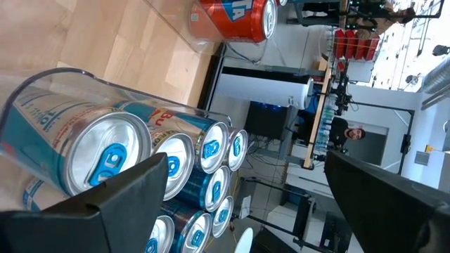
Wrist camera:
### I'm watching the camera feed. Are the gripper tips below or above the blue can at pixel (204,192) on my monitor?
above

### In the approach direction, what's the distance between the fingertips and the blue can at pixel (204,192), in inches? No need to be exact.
about 4 in

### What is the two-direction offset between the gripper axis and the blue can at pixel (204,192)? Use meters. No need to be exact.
0.03 m left, 0.09 m down

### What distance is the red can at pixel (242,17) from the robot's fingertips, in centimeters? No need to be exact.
about 25 cm

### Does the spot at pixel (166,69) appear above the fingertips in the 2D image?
yes

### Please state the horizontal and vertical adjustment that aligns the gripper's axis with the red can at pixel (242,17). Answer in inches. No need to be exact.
1 in right, 3 in up

